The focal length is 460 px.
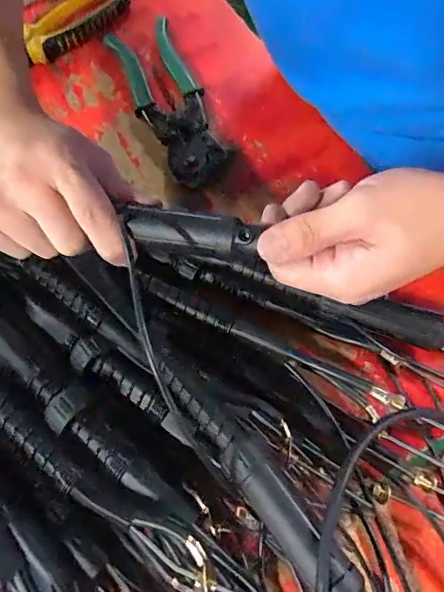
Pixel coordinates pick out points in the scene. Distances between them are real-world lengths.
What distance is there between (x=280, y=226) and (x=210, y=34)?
35.2cm

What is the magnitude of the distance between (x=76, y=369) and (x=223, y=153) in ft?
0.827

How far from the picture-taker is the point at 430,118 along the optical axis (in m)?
0.382

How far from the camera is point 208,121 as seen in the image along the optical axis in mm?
457

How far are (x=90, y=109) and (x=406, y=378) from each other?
40.9 cm

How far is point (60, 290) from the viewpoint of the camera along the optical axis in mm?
339

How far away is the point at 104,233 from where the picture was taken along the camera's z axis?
0.910ft

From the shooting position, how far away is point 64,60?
1.660ft

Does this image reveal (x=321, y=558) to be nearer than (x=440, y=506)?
Yes

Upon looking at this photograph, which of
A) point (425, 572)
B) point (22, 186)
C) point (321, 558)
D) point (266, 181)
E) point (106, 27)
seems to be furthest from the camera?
point (106, 27)

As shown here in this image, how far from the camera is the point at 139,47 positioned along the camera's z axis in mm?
507

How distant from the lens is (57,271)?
342mm

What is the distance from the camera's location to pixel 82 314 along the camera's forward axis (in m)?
0.329

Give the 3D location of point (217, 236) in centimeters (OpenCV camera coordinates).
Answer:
(-0.3, -3.6, 28.0)

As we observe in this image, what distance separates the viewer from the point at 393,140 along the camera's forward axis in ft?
1.333

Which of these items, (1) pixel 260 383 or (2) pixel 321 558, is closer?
(2) pixel 321 558

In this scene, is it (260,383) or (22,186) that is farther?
(260,383)

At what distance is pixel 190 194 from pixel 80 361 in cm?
19.6

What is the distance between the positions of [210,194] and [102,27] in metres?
0.255

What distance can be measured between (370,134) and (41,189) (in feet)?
0.970

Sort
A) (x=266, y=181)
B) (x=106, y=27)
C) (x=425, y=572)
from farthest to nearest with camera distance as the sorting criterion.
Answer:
1. (x=106, y=27)
2. (x=266, y=181)
3. (x=425, y=572)

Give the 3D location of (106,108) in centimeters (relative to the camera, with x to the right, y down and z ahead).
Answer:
(-12.3, -20.1, 49.0)

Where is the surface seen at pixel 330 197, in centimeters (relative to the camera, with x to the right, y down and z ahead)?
(7.1, -6.4, 29.9)
